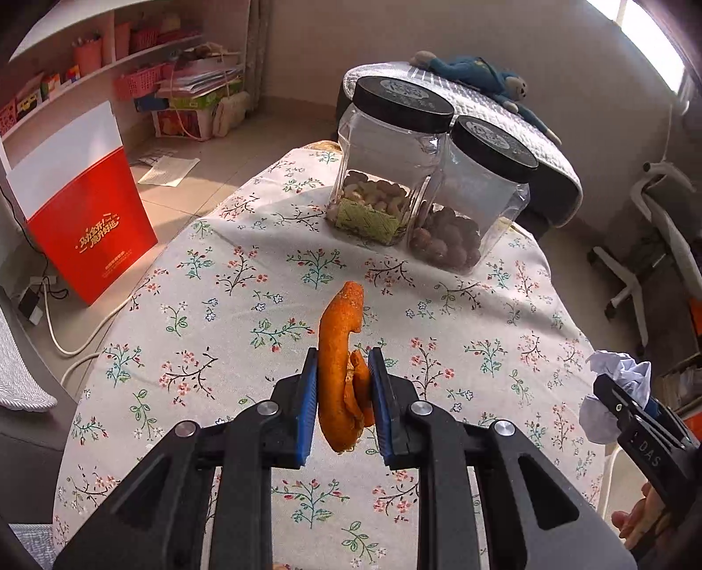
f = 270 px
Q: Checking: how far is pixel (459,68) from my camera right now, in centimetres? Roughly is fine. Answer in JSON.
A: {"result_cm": 54}
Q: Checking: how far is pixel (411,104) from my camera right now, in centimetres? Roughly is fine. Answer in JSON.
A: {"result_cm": 18}
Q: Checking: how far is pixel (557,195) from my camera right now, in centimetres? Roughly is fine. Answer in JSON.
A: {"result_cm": 44}
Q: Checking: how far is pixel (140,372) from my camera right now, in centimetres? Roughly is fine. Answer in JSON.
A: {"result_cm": 17}
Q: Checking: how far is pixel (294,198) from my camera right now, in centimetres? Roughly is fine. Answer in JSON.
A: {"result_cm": 32}
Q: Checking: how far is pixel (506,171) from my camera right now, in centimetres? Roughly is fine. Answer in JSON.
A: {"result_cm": 19}
